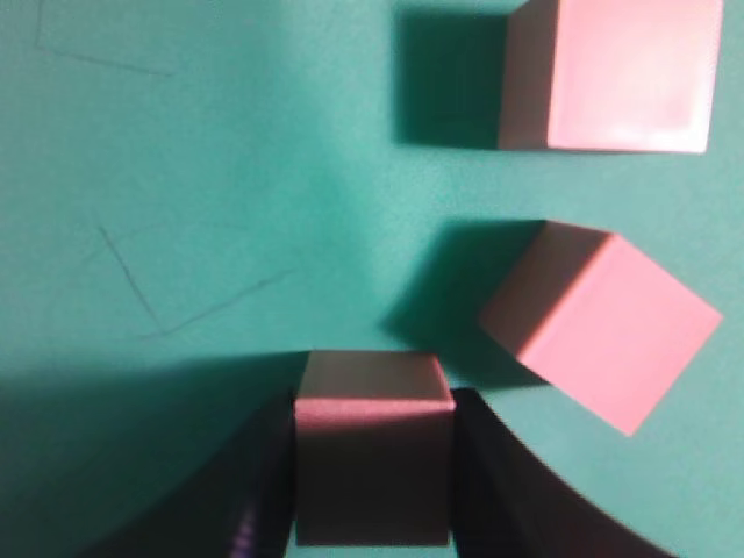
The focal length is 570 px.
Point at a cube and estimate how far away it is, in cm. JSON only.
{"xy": [587, 313], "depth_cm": 10.8}
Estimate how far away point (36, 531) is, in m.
0.13
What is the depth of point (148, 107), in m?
0.12
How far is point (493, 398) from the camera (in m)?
0.14
